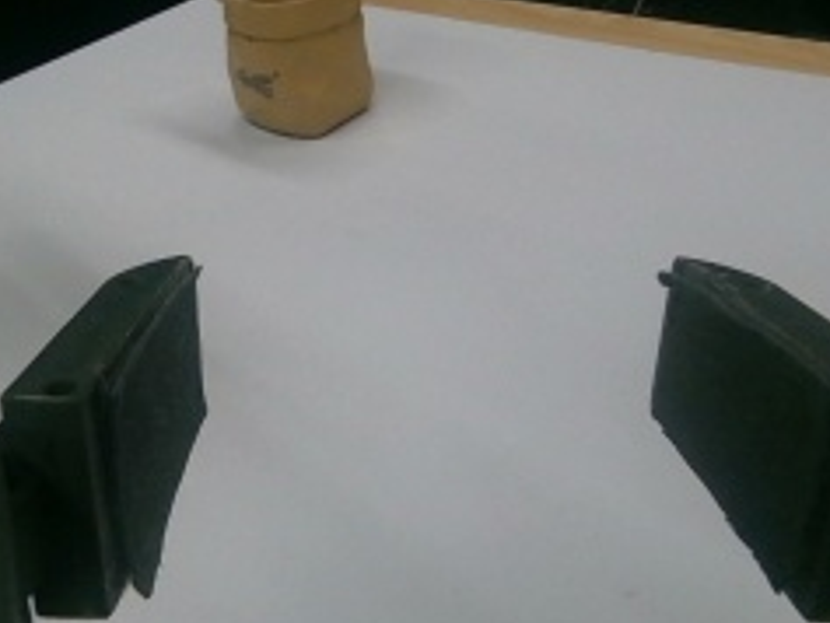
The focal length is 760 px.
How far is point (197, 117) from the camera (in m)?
0.471
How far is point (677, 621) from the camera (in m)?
0.188
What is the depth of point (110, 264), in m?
0.351
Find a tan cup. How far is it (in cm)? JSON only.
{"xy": [299, 61], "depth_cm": 39.9}
